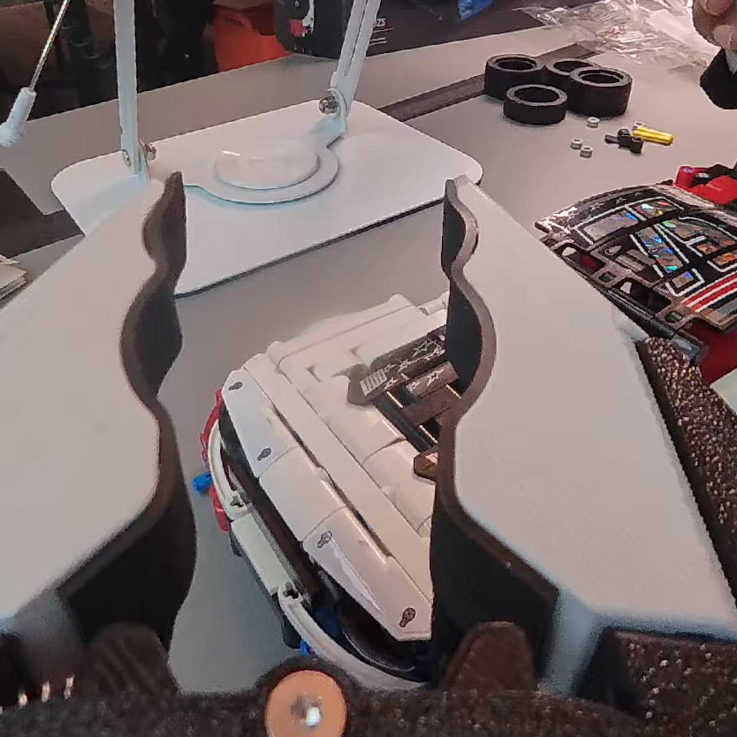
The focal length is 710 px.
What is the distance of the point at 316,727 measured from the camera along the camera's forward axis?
57 mm

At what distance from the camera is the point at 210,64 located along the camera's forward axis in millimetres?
2130

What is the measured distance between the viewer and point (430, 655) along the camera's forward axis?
0.168 m

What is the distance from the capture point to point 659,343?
0.314 feet

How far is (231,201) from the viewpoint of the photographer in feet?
1.272

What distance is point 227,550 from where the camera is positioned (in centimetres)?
23.1

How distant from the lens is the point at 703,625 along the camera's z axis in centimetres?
6.8

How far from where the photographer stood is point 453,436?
0.083m

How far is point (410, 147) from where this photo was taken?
1.449ft
